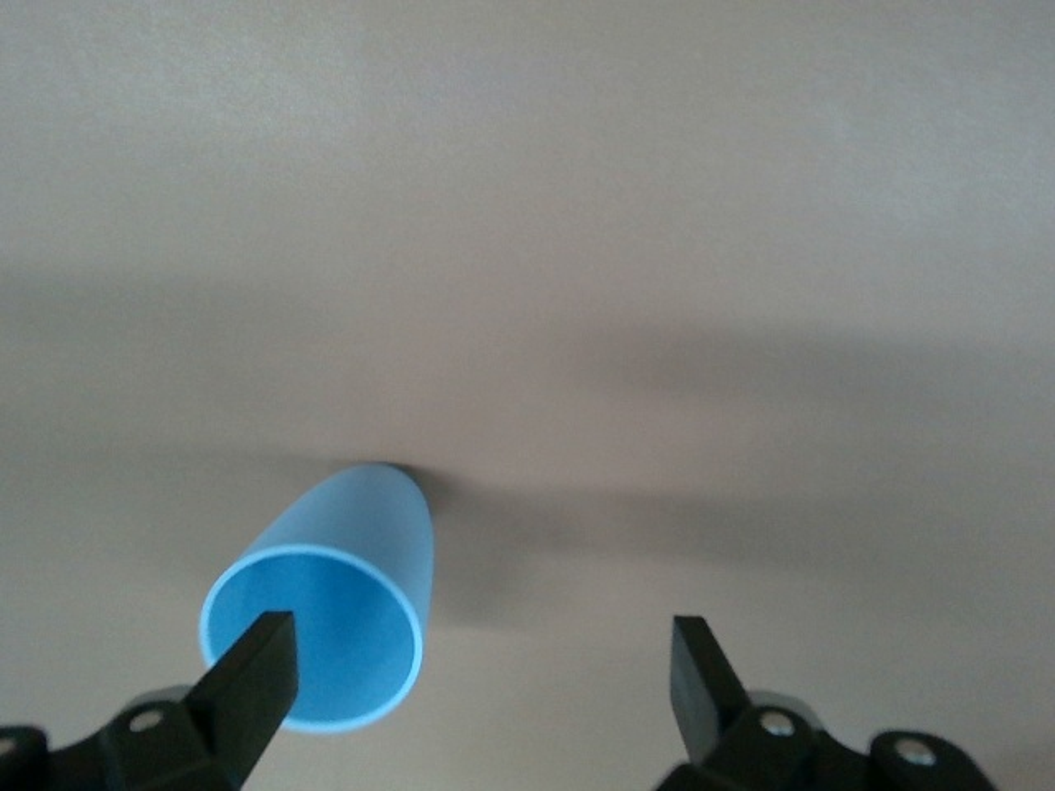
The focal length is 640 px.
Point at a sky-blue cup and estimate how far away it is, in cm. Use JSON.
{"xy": [353, 600], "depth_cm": 29.0}
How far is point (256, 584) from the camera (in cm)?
25.4
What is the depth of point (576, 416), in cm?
30.5
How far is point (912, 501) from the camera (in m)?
0.315
